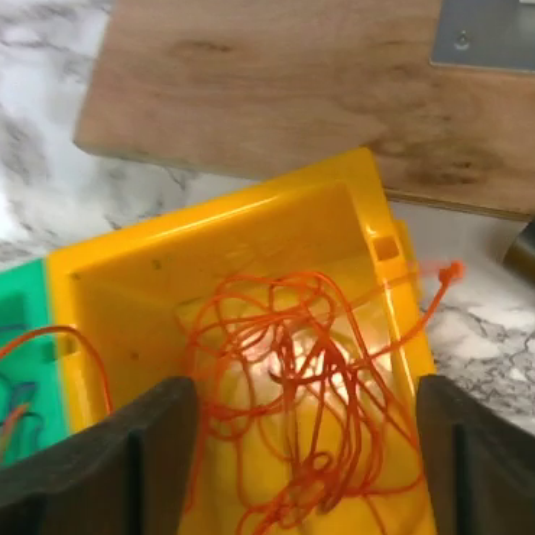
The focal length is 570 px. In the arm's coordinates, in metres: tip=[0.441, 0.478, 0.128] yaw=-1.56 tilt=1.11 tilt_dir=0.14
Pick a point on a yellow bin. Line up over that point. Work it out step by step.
Yellow bin: at (122, 291)
Going straight down, the gripper lands at: (369, 410)
Gap right in the picture ≈ -0.086 m
Gap up in the picture ≈ 0.044 m
Picture right, in the arm's axes = (cos(yaw), sin(yaw)) = (cos(-1.56), sin(-1.56)) = (0.011, -1.000)
Picture up, in the arm's axes = (-sin(yaw), cos(yaw)) = (1.000, 0.011)
Move = gap right × picture right + gap up × picture up = -0.086 × (0.011, -1.000) + 0.044 × (1.000, 0.011) = (0.043, 0.086) m
New position = tip + move = (0.441, 0.478) + (0.043, 0.086) = (0.484, 0.564) m
Length of the move = √(0.043² + 0.086²) = 0.096 m
Lined up before the move (within 0.02 m)? 0.096 ≥ 0.02, so no
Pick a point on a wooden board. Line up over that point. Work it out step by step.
Wooden board: at (295, 81)
Going straight down, the gripper lands at: (369, 410)
Gap right in the picture ≈ -0.027 m
Gap up in the picture ≈ 0.150 m
Picture right, in the arm's axes = (cos(yaw), sin(yaw)) = (cos(-1.56), sin(-1.56)) = (0.011, -1.000)
Picture up, in the arm's axes = (-sin(yaw), cos(yaw)) = (1.000, 0.011)
Move = gap right × picture right + gap up × picture up = -0.027 × (0.011, -1.000) + 0.150 × (1.000, 0.011) = (0.150, 0.029) m
New position = tip + move = (0.441, 0.478) + (0.150, 0.029) = (0.591, 0.507) m
Length of the move = √(0.150² + 0.029²) = 0.153 m
Lined up before the move (within 0.02 m)? 0.153 ≥ 0.02, so no
